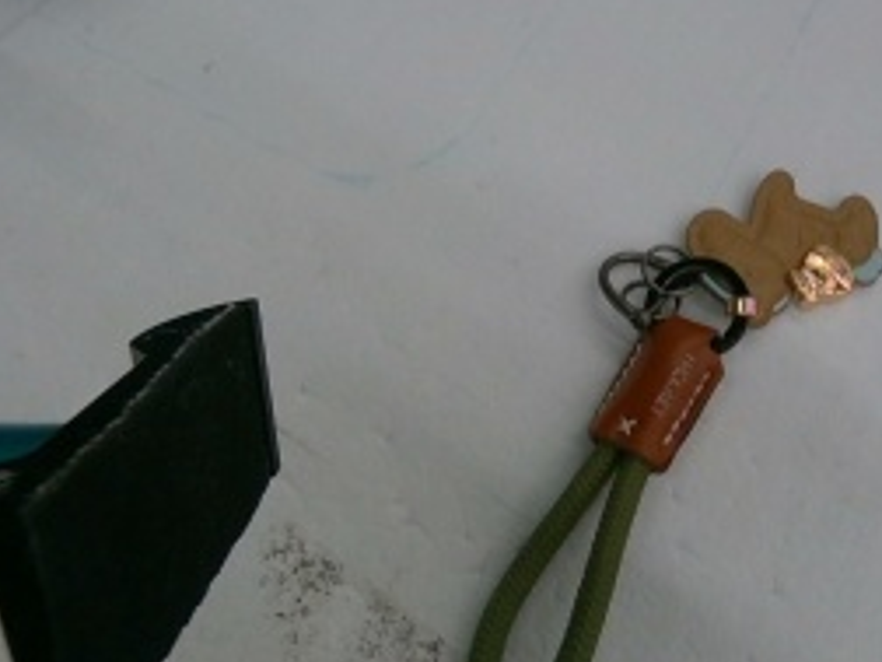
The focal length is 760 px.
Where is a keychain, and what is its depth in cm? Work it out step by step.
Position in the image: (799, 239)
Opposite edges: (473, 644), (794, 193)
Apparent span = sqrt((794 - 473)^2 + (644 - 193)^2) = 554 px
Physical span ≈ 14.5 cm
Depth = focal length * physical span / apparent span = 760 * 14.5 / 554 = 19.9 cm
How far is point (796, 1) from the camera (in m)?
0.25
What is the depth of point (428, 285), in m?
0.20
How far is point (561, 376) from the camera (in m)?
0.20
